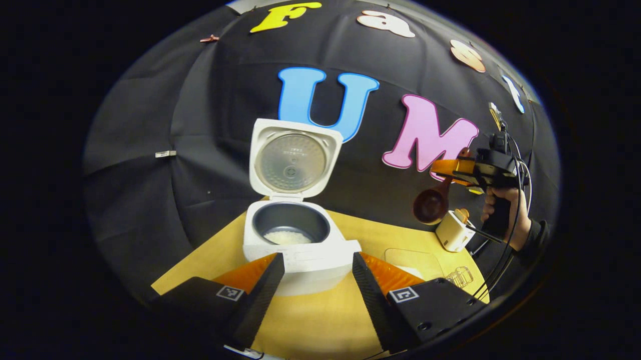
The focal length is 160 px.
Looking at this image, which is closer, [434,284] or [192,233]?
[434,284]

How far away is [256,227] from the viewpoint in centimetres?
37.8

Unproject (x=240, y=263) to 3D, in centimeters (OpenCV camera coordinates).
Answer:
(-22.3, 25.0, 35.8)

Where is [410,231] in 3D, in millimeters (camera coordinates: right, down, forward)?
(466, 274, 702)

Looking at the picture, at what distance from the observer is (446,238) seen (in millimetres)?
568

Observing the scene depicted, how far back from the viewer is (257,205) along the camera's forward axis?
431 millimetres

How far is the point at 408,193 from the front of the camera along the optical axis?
1.974 ft

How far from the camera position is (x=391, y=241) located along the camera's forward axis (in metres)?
0.606

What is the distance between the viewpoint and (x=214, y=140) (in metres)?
0.582

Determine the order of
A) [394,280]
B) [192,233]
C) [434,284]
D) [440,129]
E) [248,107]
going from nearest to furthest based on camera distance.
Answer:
[434,284] < [394,280] < [440,129] < [248,107] < [192,233]

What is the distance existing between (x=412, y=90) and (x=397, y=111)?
10.8 centimetres

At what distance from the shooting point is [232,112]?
51.9 centimetres

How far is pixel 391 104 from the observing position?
421 mm

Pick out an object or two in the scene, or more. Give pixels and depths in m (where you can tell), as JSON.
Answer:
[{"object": "worktop", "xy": [310, 320]}, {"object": "open rice cooker", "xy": [293, 225], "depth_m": 0.506}]

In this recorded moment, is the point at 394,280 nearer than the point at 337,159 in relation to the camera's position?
Yes

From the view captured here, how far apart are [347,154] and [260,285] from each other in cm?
53.3

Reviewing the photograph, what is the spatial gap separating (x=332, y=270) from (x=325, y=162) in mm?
333

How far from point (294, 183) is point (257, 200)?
0.427m
